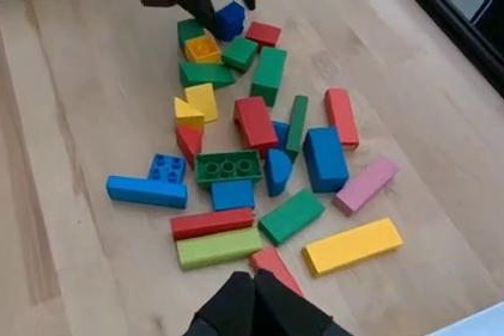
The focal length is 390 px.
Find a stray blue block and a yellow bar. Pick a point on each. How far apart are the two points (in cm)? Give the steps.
Stray blue block: pixel (323, 148), depth ≈ 38.3 cm
Yellow bar: pixel (344, 249), depth ≈ 35.4 cm
Offset across the image ≈ 9.8 cm
Depth offset = 38.3 - 35.4 = 2.9 cm
Total distance = √(offset across the image² + depth offset²) = √(9.8² + 2.9²) = 10.2 cm
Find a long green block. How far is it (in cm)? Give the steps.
Pixel: (208, 250)
Opposite edges: (179, 255), (260, 240)
Apparent span = √((260 - 179)² + (255 - 240)²) = 82 px
Real span ≈ 7.5 cm
Depth = focal length × real span / apparent span = 390 × 7.5 / 82 = 35.7 cm
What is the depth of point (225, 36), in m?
0.470
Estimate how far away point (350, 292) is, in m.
0.352
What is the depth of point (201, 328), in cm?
6.9
